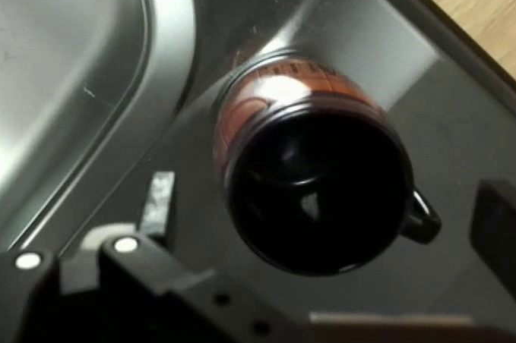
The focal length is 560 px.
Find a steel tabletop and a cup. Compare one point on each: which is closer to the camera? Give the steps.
Steel tabletop: pixel (463, 157), depth ≈ 36.9 cm
Cup: pixel (319, 171), depth ≈ 27.6 cm
Comparison: 27.6 < 36.9
Closer to the camera: cup
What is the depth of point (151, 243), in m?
0.119
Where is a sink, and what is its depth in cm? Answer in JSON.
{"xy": [7, 51], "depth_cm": 47.0}
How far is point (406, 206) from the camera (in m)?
0.251
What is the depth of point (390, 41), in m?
0.342
